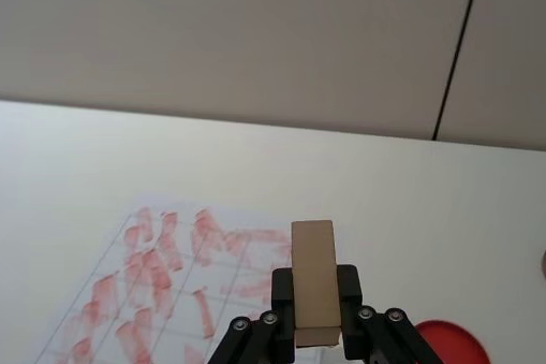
Need depth of the stamp from the camera. In inches, please.
6.4
For my lab report, what is the width of the stamp? In inches, please.
0.7
Give me a length estimate for the stamp. In inches, please.
1.9
